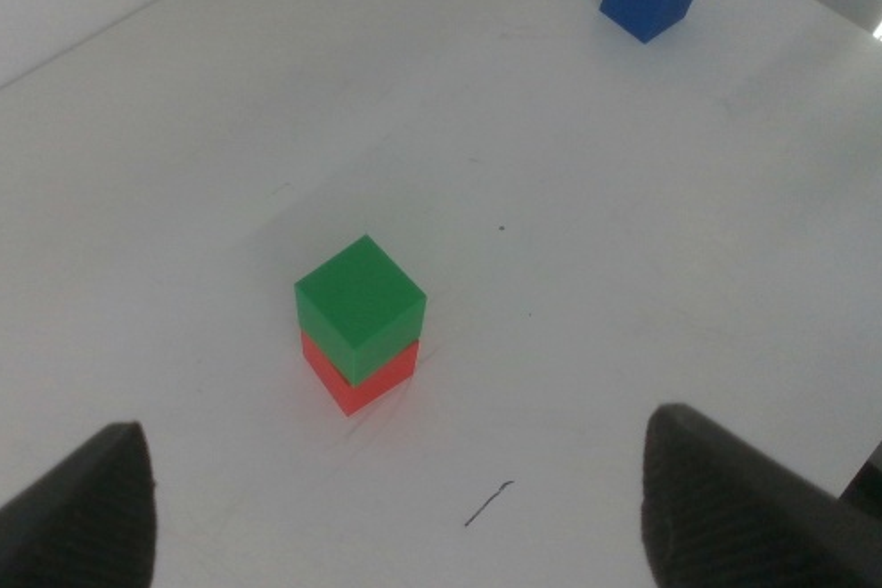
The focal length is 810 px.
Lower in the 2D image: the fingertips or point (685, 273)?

The fingertips

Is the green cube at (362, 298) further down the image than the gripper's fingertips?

No

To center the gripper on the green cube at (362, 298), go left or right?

Left

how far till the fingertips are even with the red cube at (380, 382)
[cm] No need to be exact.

32 centimetres

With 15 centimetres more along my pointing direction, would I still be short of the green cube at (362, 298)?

Yes

